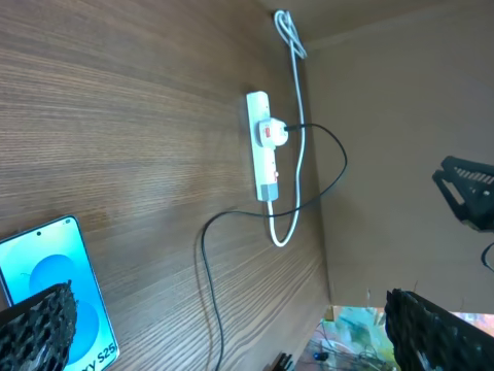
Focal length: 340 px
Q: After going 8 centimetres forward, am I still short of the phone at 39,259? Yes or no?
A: Yes
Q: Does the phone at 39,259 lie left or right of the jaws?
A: Left!
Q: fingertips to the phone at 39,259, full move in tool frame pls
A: Left: 15.5 centimetres, down: 9.3 centimetres and forward: 13.7 centimetres
